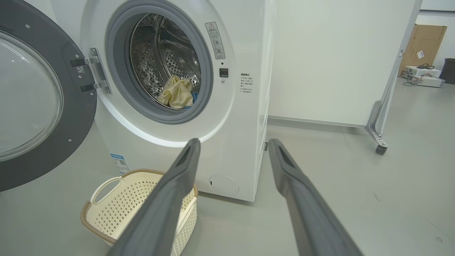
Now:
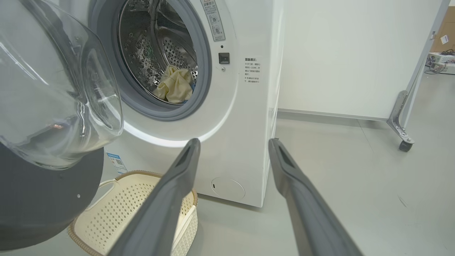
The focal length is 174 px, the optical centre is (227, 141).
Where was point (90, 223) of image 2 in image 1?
[98, 215]
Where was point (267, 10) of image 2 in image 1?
[258, 38]
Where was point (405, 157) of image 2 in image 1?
[381, 160]
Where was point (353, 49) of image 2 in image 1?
[334, 64]
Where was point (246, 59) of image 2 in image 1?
[241, 74]
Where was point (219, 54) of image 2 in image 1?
[220, 69]
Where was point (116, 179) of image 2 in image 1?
[122, 176]
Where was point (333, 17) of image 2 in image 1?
[317, 36]
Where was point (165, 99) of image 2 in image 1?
[167, 104]
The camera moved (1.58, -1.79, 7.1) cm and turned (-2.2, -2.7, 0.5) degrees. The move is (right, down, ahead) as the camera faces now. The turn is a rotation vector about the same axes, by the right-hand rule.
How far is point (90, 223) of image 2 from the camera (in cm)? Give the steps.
Same point in image 1: (98, 215)
Lens distortion: too large to triangulate
Depth ≈ 44.8 cm
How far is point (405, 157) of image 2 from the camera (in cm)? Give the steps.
Same point in image 1: (381, 160)
Lens distortion: too large to triangulate
Depth ≈ 73.9 cm
